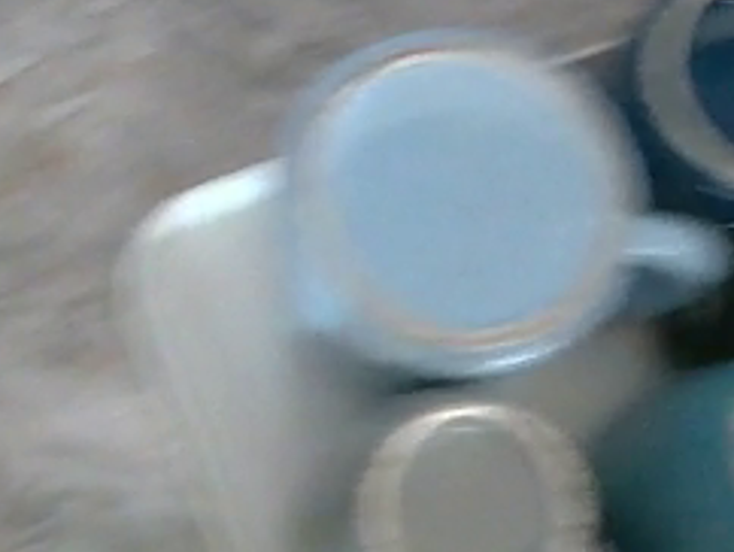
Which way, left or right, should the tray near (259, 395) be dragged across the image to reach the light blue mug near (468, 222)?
right
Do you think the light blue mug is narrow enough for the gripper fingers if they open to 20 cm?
yes
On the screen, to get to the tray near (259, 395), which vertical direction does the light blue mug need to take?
down
